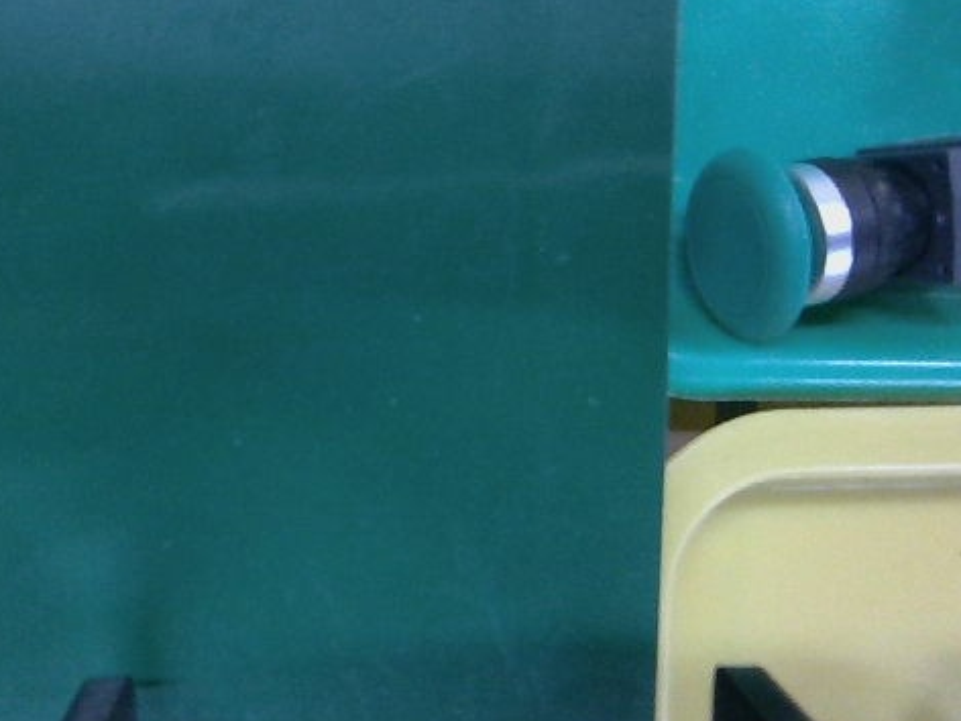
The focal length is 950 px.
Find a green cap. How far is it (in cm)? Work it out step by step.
Location: (748, 239)
Edge pixels: (749, 151), (749, 339)
Size in pixels = 339 - 151 = 188 px
True size: about 3.7 cm
Distance = focal length * true size / size in pixels = 950 * 3.7 / 188 = 18.7 cm
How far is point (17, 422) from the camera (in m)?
0.140
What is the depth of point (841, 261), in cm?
18.1
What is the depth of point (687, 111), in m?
0.212
